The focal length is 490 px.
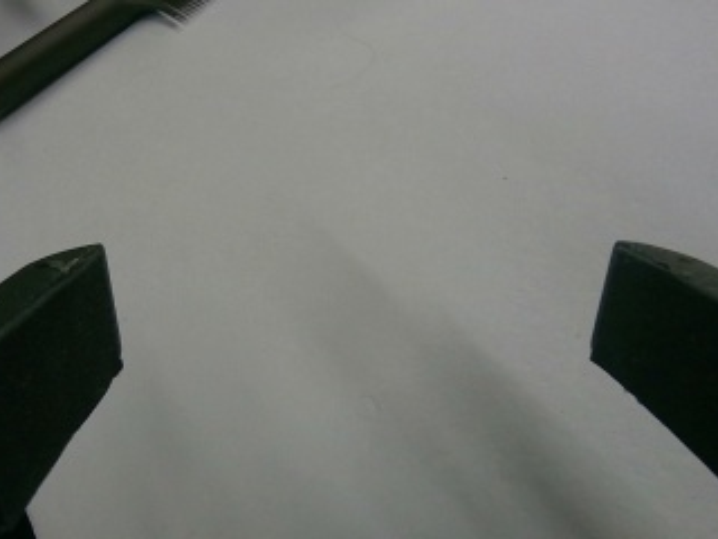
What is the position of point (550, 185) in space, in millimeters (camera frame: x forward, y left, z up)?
(167, -63, 28)

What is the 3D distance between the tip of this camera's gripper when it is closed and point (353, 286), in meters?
0.048

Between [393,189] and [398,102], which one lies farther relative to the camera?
[398,102]

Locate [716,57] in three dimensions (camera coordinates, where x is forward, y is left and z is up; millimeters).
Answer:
(181, -125, 75)

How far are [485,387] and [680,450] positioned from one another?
0.153 feet

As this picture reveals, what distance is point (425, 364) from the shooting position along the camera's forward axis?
0.144m

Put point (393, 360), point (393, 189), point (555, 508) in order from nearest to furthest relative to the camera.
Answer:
point (555, 508) < point (393, 360) < point (393, 189)

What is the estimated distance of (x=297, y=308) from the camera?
16.0 centimetres

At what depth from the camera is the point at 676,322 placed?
0.245ft

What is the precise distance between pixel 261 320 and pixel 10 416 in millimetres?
102

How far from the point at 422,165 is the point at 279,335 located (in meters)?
0.080

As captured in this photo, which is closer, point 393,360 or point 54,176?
point 393,360

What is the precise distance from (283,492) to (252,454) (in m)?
0.014

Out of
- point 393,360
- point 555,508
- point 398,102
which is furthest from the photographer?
point 398,102

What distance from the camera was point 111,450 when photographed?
0.147 metres

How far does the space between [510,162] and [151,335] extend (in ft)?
0.454

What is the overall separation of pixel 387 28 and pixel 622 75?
98 mm

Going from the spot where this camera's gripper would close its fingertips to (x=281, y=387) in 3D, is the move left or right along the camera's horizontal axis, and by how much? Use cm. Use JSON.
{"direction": "left", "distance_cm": 2.3}

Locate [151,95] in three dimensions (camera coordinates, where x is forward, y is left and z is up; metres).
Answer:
(0.226, 0.099, 0.083)

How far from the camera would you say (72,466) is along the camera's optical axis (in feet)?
0.480

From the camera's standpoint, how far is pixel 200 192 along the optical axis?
0.191 m

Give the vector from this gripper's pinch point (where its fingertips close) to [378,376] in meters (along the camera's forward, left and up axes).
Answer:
(0.032, -0.006, -0.025)

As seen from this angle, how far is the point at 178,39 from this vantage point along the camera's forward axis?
24.4 centimetres

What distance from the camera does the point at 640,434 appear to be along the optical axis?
0.127m

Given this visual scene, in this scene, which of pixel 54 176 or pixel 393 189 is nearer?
pixel 393 189

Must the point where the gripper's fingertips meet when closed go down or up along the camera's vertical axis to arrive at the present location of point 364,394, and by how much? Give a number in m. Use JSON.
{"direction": "down", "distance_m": 0.030}

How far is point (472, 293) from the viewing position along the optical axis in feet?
0.501
